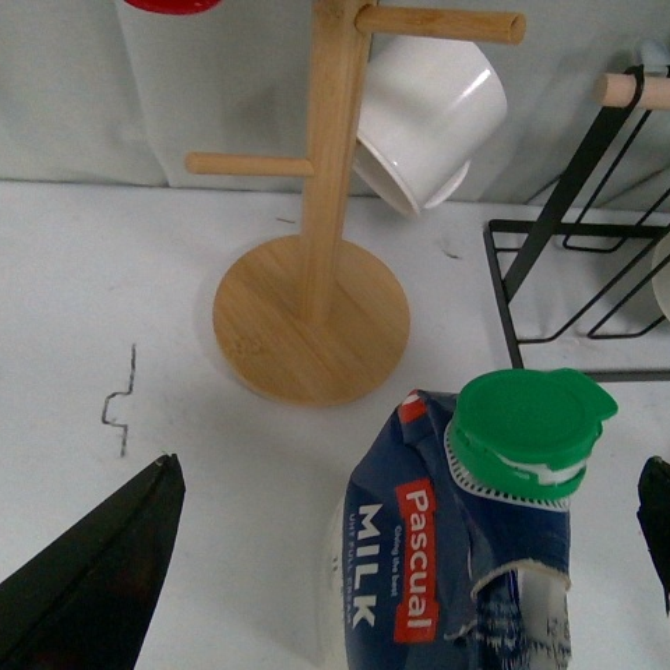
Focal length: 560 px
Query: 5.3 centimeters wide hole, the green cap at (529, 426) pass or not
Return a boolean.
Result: true
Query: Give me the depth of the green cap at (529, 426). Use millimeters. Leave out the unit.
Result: 117
